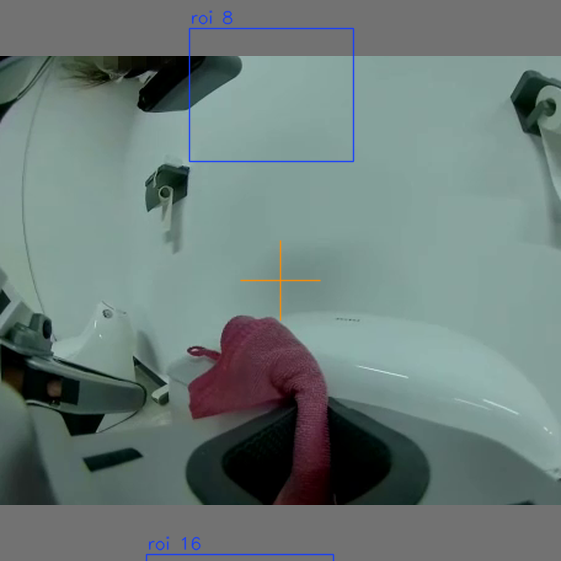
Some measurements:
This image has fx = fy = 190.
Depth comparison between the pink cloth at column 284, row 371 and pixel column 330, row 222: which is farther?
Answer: pixel column 330, row 222
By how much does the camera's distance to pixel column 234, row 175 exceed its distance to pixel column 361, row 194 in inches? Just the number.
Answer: 7.2
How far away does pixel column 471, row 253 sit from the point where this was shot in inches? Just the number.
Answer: 8.8
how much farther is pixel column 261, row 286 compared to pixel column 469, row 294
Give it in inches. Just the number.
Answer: 10.2
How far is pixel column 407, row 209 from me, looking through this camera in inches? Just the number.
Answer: 11.2
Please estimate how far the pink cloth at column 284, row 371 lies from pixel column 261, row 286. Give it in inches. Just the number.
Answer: 15.6
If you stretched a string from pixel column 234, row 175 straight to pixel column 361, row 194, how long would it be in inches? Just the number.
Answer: 14.4
